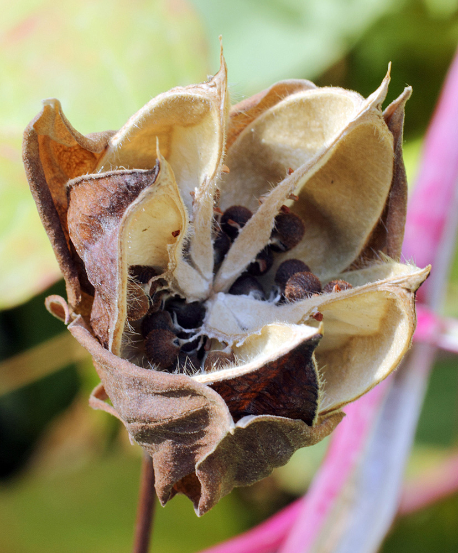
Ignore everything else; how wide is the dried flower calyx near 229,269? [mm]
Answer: 33mm
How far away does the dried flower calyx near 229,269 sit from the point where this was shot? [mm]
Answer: 68mm
